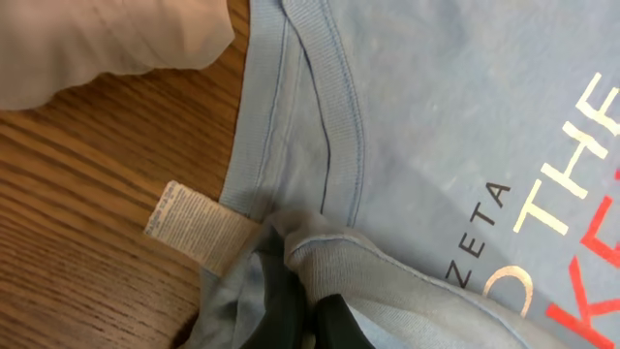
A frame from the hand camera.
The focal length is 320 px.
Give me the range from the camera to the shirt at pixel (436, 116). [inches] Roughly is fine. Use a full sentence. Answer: The range from the camera to the shirt at pixel (436, 116) is 6 inches.
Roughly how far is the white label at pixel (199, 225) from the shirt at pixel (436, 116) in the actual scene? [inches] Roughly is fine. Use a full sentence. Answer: The actual distance between the white label at pixel (199, 225) and the shirt at pixel (436, 116) is close to 5 inches.
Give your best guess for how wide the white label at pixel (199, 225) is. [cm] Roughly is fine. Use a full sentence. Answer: A gripper closing on the white label at pixel (199, 225) needs an opening of about 3 centimeters.
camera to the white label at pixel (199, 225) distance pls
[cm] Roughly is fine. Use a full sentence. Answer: The white label at pixel (199, 225) appears at a camera distance of 14 centimeters.
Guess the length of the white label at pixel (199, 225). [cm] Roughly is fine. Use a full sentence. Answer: Taking its longest dimension, the white label at pixel (199, 225) measures about 4 centimeters.
